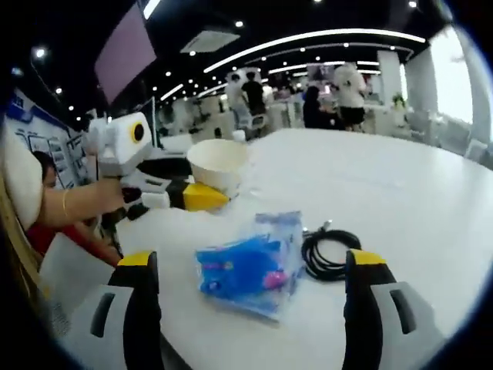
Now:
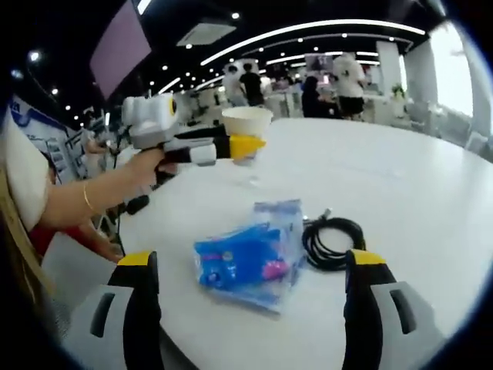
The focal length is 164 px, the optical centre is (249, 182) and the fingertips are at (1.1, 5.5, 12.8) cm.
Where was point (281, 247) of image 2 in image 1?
[282, 258]
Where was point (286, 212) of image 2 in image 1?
[286, 223]
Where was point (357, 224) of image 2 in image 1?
[356, 236]
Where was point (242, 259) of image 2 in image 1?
[243, 269]
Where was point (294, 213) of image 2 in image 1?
[294, 224]
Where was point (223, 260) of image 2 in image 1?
[224, 270]
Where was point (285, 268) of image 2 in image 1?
[284, 278]
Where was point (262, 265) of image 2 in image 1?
[262, 275]
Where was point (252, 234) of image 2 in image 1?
[252, 245]
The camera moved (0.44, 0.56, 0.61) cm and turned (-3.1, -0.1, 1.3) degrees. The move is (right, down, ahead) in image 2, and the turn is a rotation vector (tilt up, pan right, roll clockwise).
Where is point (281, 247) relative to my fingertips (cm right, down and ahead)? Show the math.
In image 1: (282, 258)
Lens distortion: small
Without the rotation = (282, 258) rotated by (3.1, 0.1, -1.3) degrees = (283, 247)
Shift in x = 283 - 281 = 2 px, too small to triangulate
Estimated depth ≈ 21.4 cm
Right of the camera ≈ 4.5 cm
Down from the camera ≈ 9.2 cm
From the fingertips = (right, down, depth) - fingertips = (4.5, 9.2, 21.4) - (1.1, 5.5, 12.8) = (3.4, 3.7, 8.6) cm
Is that point where the fingertips would close? no
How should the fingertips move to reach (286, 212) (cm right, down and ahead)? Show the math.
In image 1: (286, 223)
Lens distortion: small
Without the rotation = (286, 223) rotated by (3.1, 0.1, -1.3) degrees = (287, 213)
Shift in x = 287 - 286 = 1 px, too small to triangulate
Estimated depth ≈ 30.7 cm
Right of the camera ≈ 7.0 cm
Down from the camera ≈ 5.8 cm
From the fingertips = (right, down, depth) - fingertips = (7.0, 5.8, 30.7) - (1.1, 5.5, 12.8) = (5.9, 0.3, 17.9) cm
Is that point where the fingertips would close? no
